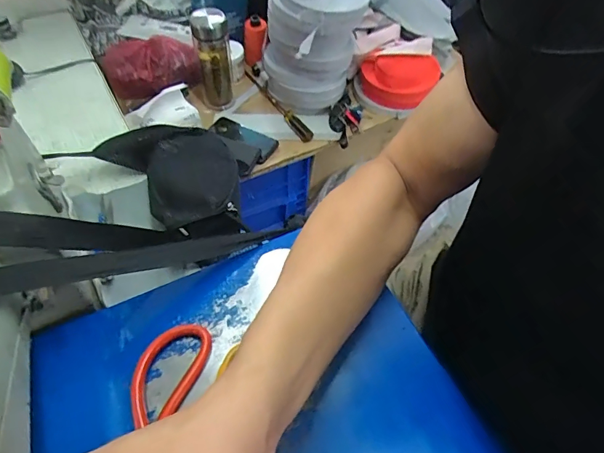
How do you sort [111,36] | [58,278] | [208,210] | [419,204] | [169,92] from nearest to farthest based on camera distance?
1. [58,278]
2. [419,204]
3. [208,210]
4. [169,92]
5. [111,36]

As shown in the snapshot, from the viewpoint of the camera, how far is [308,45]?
32.19 inches

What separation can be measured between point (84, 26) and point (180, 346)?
0.981 meters

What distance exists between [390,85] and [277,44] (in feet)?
0.903

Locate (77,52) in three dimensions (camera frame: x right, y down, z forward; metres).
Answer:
(-0.427, -0.332, 0.787)

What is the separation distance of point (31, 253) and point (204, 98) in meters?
0.809

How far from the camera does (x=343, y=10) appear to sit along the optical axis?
0.846 metres

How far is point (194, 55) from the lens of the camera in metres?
1.019

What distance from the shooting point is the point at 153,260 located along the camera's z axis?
1.126ft

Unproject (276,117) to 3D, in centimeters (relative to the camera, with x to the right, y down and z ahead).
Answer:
(-6.2, -26.4, 99.9)

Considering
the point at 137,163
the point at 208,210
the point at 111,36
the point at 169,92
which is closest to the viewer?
the point at 208,210

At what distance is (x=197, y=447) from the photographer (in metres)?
0.190

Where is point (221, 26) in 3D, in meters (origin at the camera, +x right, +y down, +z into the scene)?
(-0.170, -0.425, 0.878)

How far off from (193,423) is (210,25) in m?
0.851

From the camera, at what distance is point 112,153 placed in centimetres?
50.0

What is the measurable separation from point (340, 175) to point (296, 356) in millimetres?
942

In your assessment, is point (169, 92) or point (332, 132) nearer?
point (169, 92)

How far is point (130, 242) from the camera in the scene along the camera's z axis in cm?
36.7

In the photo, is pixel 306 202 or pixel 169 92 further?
pixel 306 202

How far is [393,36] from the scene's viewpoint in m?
1.089

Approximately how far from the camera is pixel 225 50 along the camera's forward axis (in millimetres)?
933

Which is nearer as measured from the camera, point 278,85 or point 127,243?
point 127,243

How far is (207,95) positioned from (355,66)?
37.6cm
